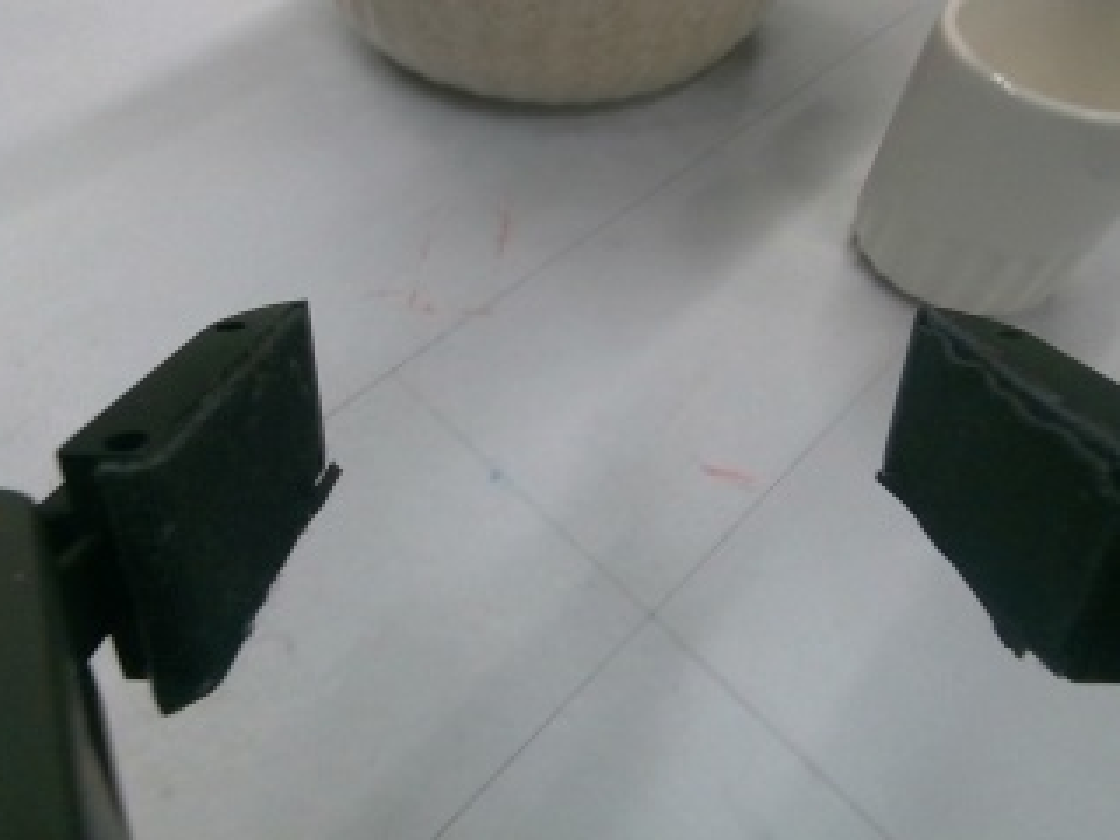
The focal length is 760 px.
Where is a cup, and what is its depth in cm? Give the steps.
Pixel: (1048, 148)
Opposite edges: (925, 49), (1114, 217)
Size in the image = sqrt((1114 - 925)^2 + (217 - 49)^2) = 253 px
Actual size: about 6.1 cm
Depth = focal length * actual size / size in the image = 760 * 6.1 / 253 = 18.3 cm
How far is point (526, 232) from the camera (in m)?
0.232
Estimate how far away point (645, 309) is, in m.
0.217
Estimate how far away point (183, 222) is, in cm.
23.0
